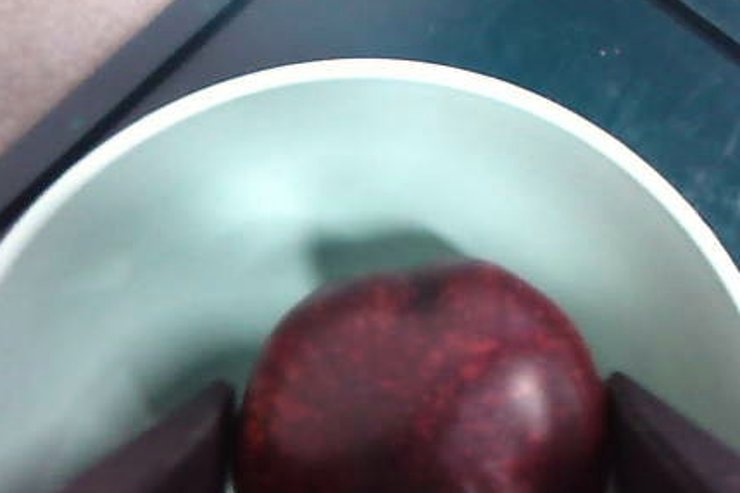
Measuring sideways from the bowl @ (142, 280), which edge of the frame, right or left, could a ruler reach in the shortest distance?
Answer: Left.
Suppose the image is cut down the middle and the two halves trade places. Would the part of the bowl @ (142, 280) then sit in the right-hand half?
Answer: Yes.
